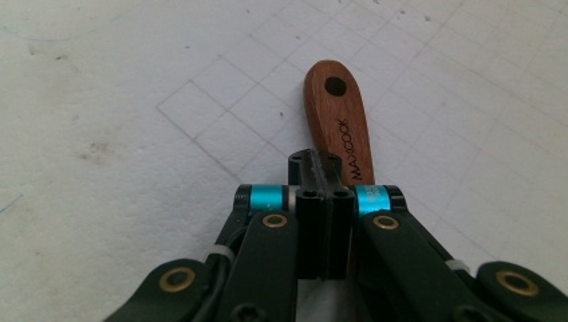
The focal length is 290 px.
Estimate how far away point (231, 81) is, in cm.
13.3
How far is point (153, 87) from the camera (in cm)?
12.9
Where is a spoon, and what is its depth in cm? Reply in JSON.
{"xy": [335, 121], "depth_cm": 10.0}
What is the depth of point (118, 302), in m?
0.093
